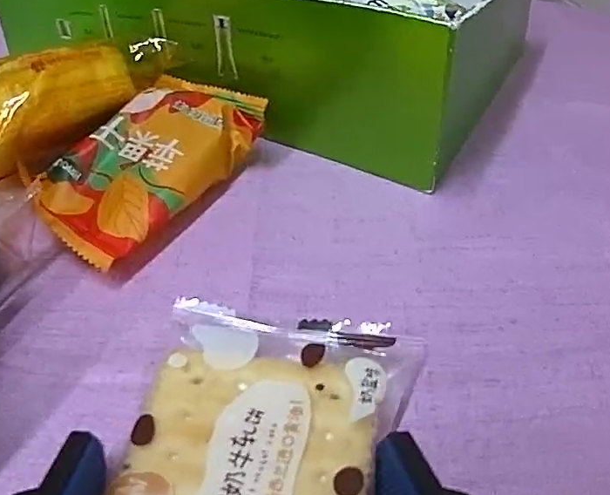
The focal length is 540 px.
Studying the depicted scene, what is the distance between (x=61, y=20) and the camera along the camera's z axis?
250mm

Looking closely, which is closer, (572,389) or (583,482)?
(583,482)

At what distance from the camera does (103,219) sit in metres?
0.177

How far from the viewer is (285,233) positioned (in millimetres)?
187

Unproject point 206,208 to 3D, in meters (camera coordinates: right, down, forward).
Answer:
(-0.036, -0.015, 0.196)

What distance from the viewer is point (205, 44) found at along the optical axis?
215mm

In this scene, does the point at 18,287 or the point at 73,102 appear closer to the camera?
the point at 18,287

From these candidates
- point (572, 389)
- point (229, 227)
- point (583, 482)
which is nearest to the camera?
point (583, 482)

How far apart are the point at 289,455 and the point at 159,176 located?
11.3 cm

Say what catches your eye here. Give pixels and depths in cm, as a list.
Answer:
- cracker packet [252,469]: 10.7 cm
- counter [609,369]: 14.5 cm

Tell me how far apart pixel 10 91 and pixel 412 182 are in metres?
0.162

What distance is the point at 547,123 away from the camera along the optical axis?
0.258m

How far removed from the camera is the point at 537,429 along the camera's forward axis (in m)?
0.131

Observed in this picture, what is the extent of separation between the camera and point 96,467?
0.099 metres

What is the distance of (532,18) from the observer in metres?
0.402

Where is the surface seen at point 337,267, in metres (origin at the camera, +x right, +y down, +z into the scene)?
(0.011, 0.007, 0.174)

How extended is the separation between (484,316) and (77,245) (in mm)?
133

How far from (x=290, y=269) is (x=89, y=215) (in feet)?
0.246
